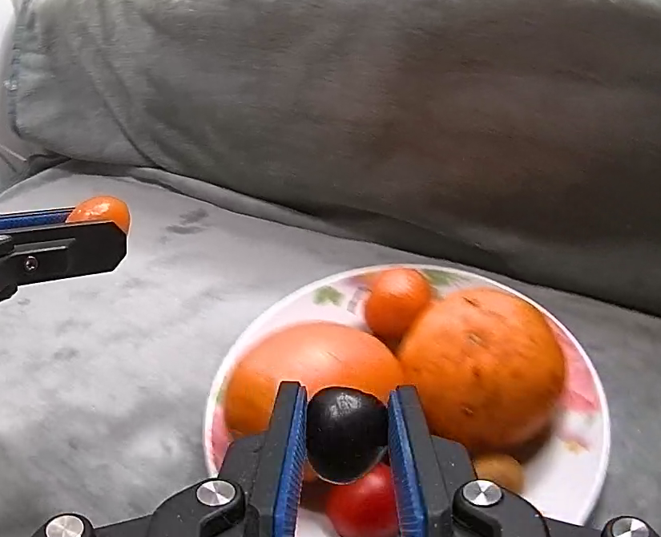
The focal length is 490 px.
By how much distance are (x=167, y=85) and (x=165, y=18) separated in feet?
0.180

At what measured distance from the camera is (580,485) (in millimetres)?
168

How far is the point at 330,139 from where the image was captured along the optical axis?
0.301m

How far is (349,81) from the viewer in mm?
269

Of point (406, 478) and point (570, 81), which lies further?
point (570, 81)

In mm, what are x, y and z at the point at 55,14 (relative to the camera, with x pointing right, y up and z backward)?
(-268, 247, -380)

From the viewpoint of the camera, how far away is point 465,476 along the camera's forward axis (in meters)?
0.083

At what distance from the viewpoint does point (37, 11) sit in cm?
38.9

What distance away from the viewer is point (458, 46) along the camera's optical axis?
0.230 meters

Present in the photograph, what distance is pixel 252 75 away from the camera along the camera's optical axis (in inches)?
11.86

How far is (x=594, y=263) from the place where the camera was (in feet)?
0.886

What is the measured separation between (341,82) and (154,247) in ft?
0.620

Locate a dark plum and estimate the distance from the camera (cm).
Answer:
(347, 435), 11.4 cm

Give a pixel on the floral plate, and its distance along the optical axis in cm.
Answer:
[583, 409], 19.6 cm

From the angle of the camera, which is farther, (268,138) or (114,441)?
(268,138)

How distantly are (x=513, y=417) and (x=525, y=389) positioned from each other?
1.2 centimetres

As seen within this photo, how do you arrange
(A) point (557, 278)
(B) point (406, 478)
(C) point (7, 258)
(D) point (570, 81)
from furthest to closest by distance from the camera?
(A) point (557, 278)
(D) point (570, 81)
(C) point (7, 258)
(B) point (406, 478)

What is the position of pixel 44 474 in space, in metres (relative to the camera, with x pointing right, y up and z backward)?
(-0.154, -0.110, -0.215)

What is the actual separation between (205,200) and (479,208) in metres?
0.231
